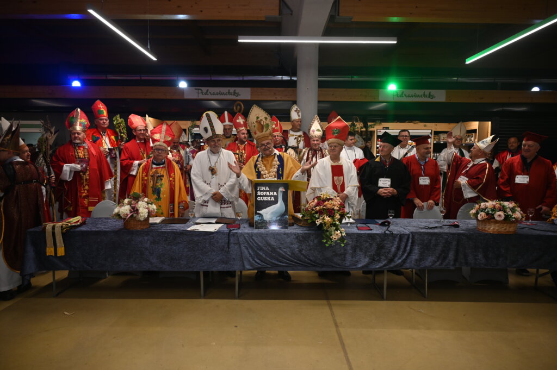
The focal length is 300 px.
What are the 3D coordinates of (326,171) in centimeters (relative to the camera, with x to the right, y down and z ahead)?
(62, -17, 392)

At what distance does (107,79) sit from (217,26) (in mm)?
4539

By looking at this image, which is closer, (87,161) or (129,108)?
(87,161)

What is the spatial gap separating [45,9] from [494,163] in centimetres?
994

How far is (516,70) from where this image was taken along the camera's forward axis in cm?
983

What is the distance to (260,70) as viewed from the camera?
9.83 metres

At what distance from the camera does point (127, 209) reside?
304 centimetres

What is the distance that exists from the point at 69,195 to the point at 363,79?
28.5 feet

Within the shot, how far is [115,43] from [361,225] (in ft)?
31.6

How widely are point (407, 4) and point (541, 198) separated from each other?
13.3 feet

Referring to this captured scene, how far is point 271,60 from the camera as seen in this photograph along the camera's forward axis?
9.72m

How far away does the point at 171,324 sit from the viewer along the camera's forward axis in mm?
2781

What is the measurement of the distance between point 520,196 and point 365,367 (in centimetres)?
397

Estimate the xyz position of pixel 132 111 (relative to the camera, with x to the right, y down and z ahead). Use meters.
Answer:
(-4.55, -2.30, 9.38)

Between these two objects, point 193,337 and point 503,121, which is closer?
point 193,337

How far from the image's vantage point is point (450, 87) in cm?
959

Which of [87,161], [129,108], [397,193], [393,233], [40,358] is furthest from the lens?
[129,108]

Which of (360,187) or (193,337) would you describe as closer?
(193,337)

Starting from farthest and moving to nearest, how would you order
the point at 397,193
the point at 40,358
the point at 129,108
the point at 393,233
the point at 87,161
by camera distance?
the point at 129,108 → the point at 87,161 → the point at 397,193 → the point at 393,233 → the point at 40,358

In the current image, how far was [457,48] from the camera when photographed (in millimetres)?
9211

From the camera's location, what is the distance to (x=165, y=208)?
4.15 meters

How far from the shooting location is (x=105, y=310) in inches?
119

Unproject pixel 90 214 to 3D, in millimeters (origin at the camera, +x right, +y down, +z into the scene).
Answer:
(-3106, 494, 4953)
